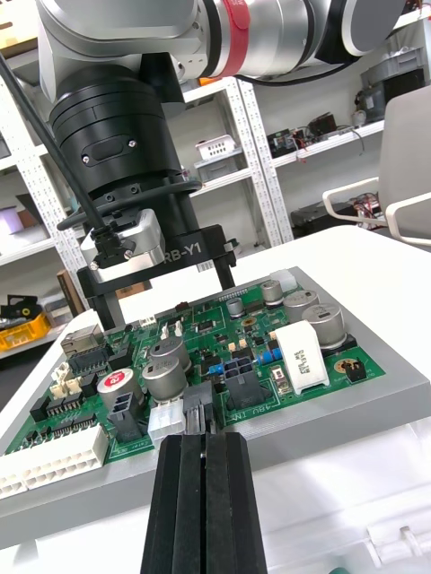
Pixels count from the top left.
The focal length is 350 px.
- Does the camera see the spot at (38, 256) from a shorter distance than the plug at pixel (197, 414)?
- No.
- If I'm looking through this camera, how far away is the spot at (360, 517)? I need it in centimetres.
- It's roughly 14.6 centimetres from the lens.
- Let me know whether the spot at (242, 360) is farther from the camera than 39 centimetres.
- No.
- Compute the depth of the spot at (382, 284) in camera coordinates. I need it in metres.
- Close to 0.520 metres.
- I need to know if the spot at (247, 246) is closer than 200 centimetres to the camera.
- No.
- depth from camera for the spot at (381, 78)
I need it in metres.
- Maybe 2.422 metres.
